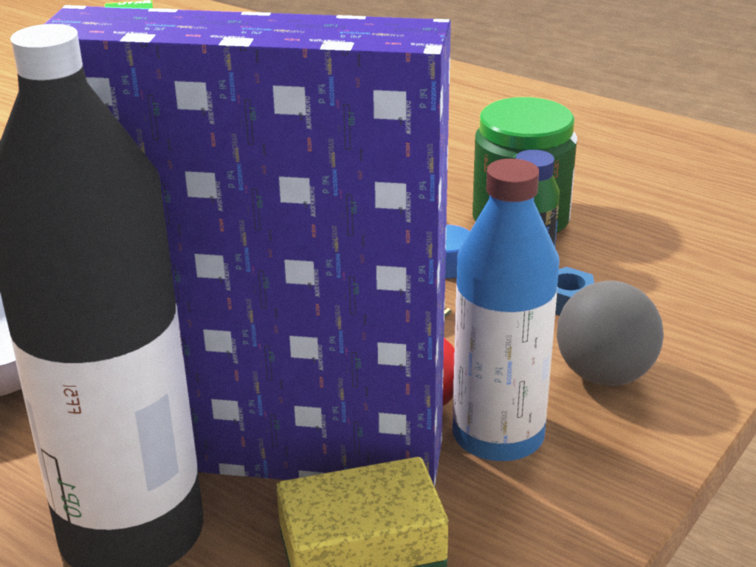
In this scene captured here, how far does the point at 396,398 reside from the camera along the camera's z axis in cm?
67.9

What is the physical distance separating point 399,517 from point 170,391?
0.482ft

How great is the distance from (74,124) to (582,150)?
0.686m

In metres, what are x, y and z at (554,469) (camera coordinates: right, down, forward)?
(0.113, 0.119, 0.734)

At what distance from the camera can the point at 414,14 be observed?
4.060m

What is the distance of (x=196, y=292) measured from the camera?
65.9 centimetres

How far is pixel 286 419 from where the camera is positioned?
70.0 centimetres

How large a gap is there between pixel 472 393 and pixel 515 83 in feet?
2.071

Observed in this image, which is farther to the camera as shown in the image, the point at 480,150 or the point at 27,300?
the point at 480,150

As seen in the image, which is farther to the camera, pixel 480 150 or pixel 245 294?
pixel 480 150

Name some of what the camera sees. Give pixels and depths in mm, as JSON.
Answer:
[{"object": "sponge", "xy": [364, 517], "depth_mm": 644}, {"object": "box", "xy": [294, 223], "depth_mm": 624}]

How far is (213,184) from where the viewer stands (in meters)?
0.619

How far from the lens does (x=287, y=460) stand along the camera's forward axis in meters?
0.718

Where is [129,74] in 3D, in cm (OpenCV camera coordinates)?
(-12.9, -10.8, 59.1)

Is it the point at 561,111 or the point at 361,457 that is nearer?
the point at 361,457

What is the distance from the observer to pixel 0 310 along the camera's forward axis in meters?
0.866

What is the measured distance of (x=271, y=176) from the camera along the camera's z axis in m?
0.611

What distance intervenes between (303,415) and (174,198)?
0.159 metres
